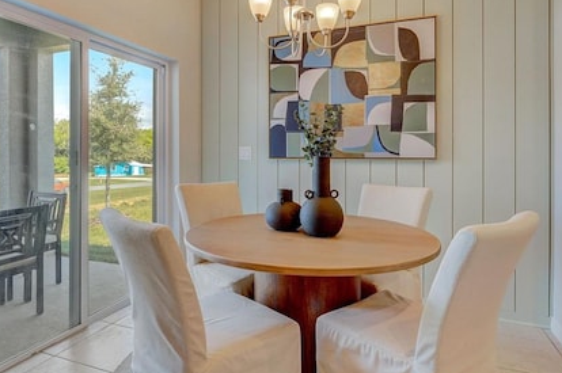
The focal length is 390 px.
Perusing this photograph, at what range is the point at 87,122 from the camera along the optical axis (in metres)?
2.48

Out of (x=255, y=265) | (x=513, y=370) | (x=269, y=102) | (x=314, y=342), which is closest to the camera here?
(x=255, y=265)

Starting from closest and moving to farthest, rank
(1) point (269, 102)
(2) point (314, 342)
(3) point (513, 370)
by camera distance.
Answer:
(2) point (314, 342) < (3) point (513, 370) < (1) point (269, 102)

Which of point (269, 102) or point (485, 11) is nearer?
point (485, 11)

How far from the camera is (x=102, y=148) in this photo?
2.67 meters

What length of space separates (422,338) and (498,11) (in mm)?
2413

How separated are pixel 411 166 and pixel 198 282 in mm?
1755

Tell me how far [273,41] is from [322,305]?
2318 millimetres

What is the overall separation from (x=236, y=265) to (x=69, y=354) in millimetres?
1509

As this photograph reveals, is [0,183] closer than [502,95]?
Yes

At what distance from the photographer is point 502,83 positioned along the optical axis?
2750 mm

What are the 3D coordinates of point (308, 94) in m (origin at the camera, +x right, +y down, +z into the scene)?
(0.22, -0.76, 3.16)

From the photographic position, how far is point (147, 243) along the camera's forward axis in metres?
1.17

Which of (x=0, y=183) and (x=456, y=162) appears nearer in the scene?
(x=0, y=183)

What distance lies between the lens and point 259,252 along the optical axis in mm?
1521

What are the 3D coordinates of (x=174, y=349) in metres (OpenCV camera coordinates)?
(-0.35, 0.52, 1.29)

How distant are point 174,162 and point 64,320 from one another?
4.68 ft

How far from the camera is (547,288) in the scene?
2.80m

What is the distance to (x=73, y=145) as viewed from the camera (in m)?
2.43

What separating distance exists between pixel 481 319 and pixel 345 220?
0.92m

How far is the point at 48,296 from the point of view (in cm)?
240

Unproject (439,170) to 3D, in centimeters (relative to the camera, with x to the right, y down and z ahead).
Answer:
(114, -13, 294)

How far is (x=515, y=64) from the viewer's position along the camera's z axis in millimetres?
2716
